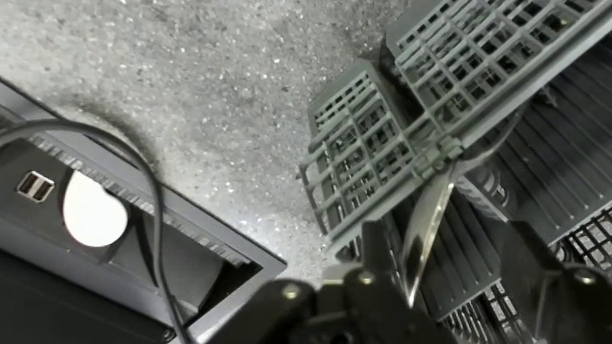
The point at (336, 22): more than 60cm from the lens or not? Answer yes or no. No
what's the gap in depth from the point at (243, 325) to the point at (451, 48)
No need to be exact. About 11cm further away.
From where this photo was taken, how far away is the point at (147, 302)? No need to be exact. Depth: 37cm.
Which sits further from the lens, the point at (361, 3) or the point at (168, 205)? The point at (168, 205) is farther.
